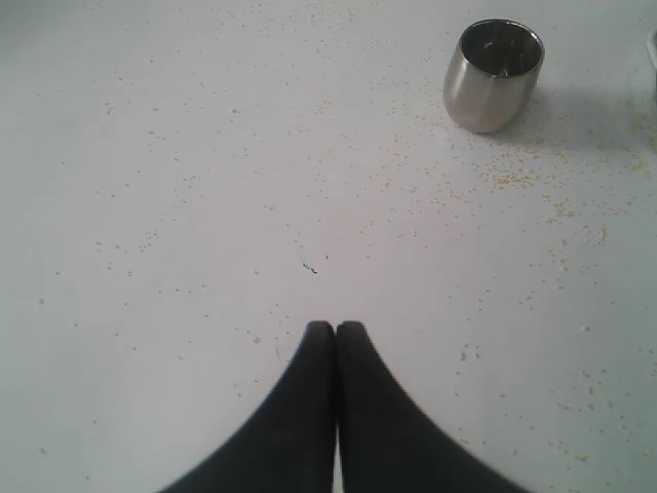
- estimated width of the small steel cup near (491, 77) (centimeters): 6.9
